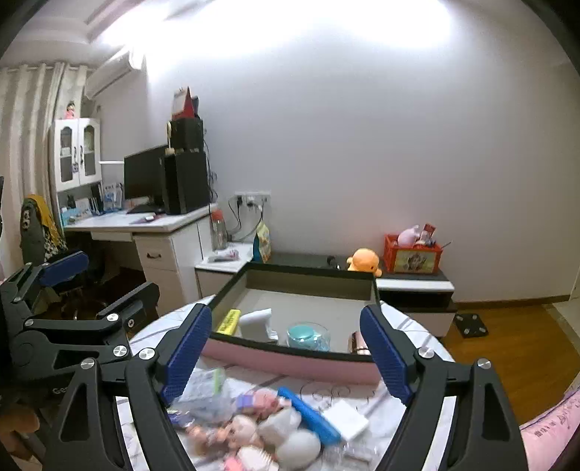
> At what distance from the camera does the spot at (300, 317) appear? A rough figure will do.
40 centimetres.
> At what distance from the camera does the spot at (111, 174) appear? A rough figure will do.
167 centimetres.
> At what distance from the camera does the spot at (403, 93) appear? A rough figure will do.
106 centimetres.
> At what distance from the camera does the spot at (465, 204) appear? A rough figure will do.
116 centimetres.
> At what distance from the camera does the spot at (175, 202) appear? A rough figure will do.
119 centimetres.
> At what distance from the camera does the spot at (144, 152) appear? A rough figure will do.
133 centimetres.
